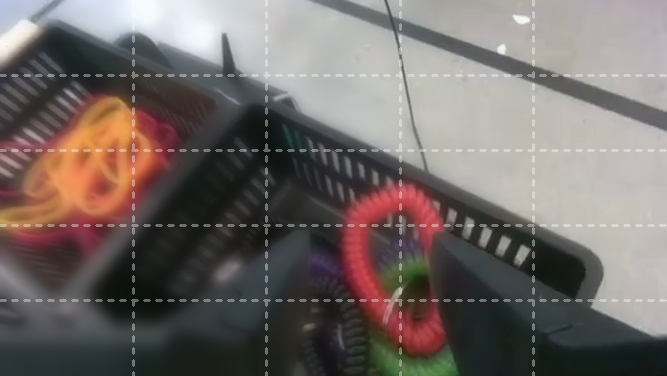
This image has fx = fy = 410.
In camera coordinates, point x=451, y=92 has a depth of 140 cm.
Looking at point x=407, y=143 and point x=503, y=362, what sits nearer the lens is point x=503, y=362.
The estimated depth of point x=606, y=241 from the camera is 108 cm.
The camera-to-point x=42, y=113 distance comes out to 26 cm.
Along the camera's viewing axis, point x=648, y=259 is 103 cm out.
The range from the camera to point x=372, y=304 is 15 cm.
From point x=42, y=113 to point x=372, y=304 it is 24 cm.
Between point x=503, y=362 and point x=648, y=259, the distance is 124 cm.
